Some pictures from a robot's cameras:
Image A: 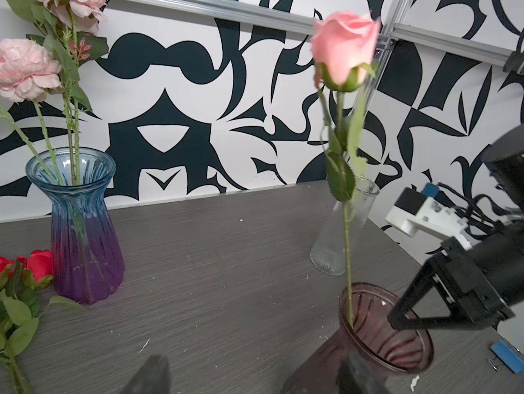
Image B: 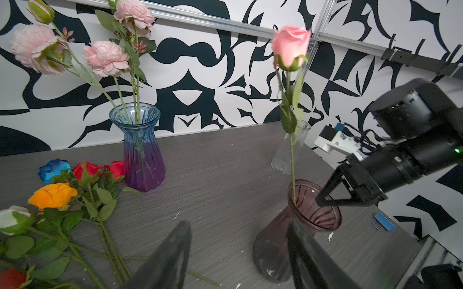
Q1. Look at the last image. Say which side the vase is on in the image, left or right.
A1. left

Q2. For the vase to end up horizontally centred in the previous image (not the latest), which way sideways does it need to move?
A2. right

